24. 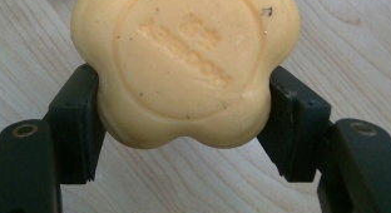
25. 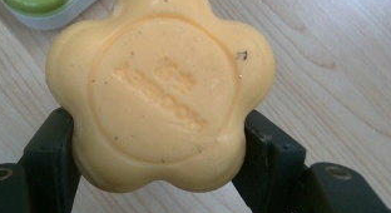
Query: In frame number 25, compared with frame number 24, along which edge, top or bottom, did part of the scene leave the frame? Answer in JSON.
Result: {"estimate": "bottom"}
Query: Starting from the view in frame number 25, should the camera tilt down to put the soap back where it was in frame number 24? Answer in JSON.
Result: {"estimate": "yes"}
